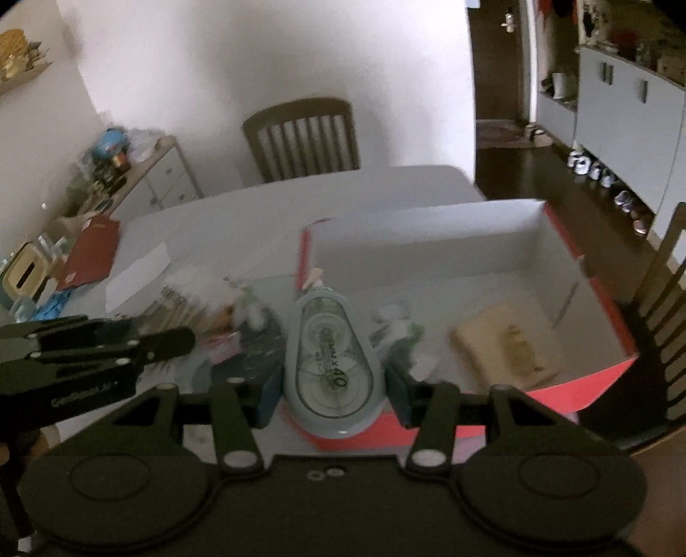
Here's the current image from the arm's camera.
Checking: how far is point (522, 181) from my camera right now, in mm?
1746 millimeters.
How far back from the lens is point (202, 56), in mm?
904 millimeters.
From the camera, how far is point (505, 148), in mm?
2063 millimeters.
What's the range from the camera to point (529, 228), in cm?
31.8 centimeters.
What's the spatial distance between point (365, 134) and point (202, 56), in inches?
29.5 inches.
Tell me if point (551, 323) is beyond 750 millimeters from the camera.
No.
